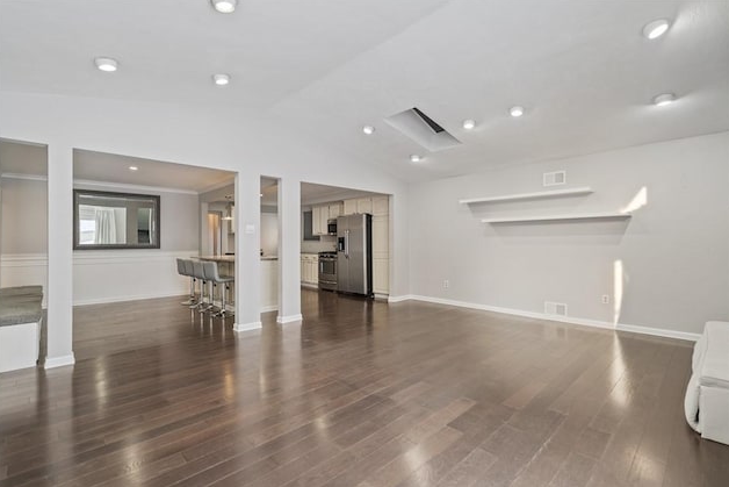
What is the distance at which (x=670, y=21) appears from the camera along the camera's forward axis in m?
2.70

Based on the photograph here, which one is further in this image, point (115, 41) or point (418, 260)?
point (418, 260)

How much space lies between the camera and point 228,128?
4.66 m

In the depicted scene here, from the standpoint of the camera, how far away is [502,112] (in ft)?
14.0

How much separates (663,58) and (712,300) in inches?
114

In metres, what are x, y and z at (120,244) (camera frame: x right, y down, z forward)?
(-4.90, 0.02, 7.27)

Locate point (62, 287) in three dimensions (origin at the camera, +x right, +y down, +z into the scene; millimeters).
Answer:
(-2908, 425, 3486)

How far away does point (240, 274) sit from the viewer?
4.85m

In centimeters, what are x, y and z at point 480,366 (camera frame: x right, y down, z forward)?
(111, 118, 347)

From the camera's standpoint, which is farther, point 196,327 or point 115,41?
point 196,327

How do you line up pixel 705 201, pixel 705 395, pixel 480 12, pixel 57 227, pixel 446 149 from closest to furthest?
1. pixel 705 395
2. pixel 480 12
3. pixel 57 227
4. pixel 705 201
5. pixel 446 149

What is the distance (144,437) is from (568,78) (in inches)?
179

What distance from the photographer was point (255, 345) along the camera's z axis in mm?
4160

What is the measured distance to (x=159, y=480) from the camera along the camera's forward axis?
6.07 ft

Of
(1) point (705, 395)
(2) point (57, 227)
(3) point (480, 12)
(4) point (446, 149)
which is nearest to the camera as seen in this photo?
(1) point (705, 395)

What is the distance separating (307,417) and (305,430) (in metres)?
0.17

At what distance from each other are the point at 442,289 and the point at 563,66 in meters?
4.31

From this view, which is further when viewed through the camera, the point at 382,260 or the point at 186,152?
the point at 382,260

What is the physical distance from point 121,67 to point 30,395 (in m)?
2.75

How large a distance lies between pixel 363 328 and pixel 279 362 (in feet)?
5.36

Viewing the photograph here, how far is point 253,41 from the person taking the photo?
9.46ft

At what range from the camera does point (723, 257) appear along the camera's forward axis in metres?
4.12

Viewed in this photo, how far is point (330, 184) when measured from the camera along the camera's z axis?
19.0 ft
